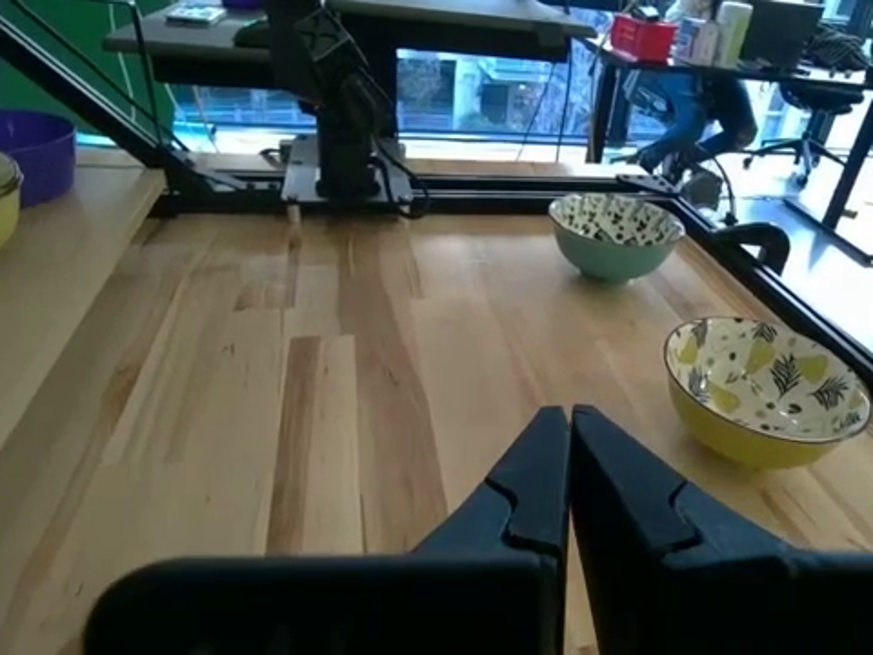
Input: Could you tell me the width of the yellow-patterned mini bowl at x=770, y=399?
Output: 0.119 m
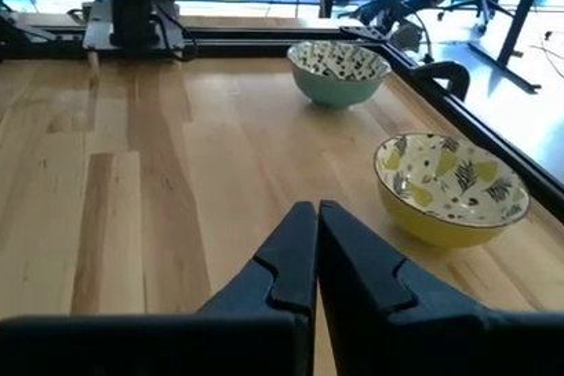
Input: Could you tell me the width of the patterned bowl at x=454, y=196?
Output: 0.118 m
